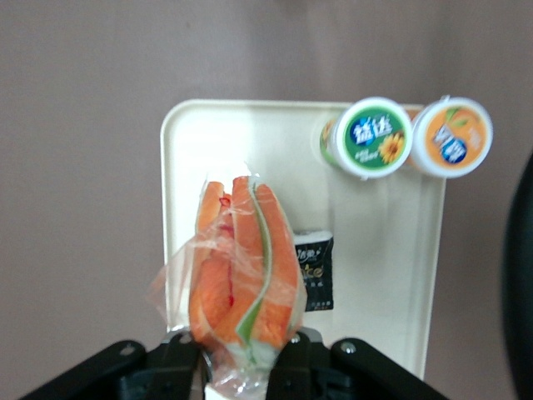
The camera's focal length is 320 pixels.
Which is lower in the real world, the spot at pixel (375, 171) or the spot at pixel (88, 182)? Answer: spot at pixel (88, 182)
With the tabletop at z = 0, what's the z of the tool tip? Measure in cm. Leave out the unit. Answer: 16.3
